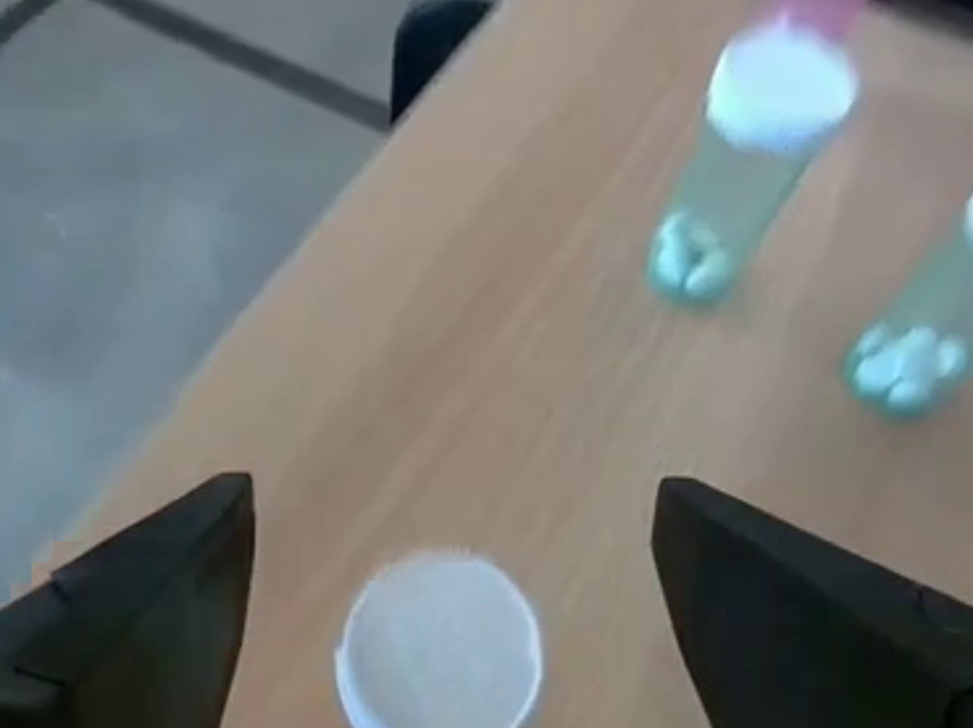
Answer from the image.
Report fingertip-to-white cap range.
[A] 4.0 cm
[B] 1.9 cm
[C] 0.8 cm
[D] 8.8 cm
B
